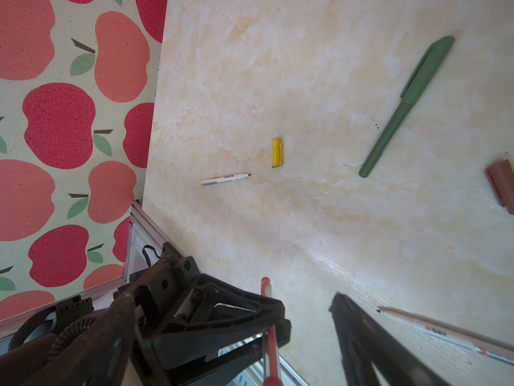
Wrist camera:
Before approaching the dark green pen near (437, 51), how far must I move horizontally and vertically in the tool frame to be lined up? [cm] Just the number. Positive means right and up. [19.4, 10.3]
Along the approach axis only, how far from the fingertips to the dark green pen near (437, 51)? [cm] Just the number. 17.6
